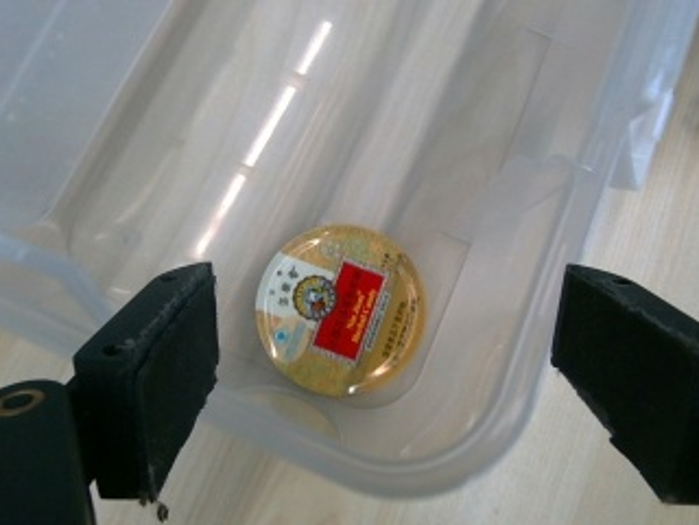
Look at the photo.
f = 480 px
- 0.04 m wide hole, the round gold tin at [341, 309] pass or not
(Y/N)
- N
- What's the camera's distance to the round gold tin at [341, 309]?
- 19.3 cm
